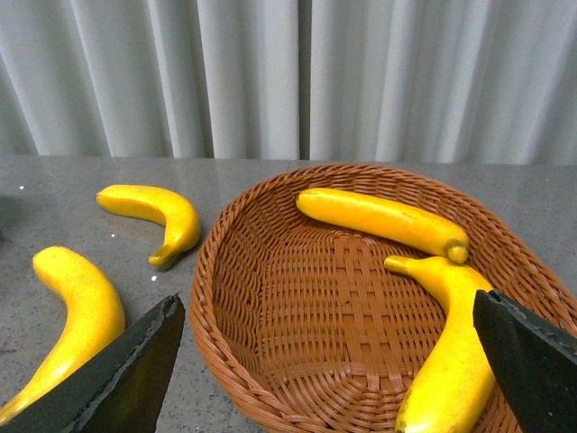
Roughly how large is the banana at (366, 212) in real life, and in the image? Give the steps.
Actual size ~ 17.7 cm
Edges: (300, 192), (468, 245)
Size in pixels = sqrt((468 - 300)**2 + (245 - 192)**2) = 176 px
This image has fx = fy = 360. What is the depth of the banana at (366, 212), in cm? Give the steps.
Depth = focal length * actual size / size in pixels = 360 * 17.7 / 176 = 36.2 cm
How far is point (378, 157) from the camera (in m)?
0.655
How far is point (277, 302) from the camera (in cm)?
31.3
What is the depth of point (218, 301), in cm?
25.9
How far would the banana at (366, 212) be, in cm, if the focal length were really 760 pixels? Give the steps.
Depth = focal length * actual size / size in pixels = 760 * 17.7 / 176 = 76.4 cm
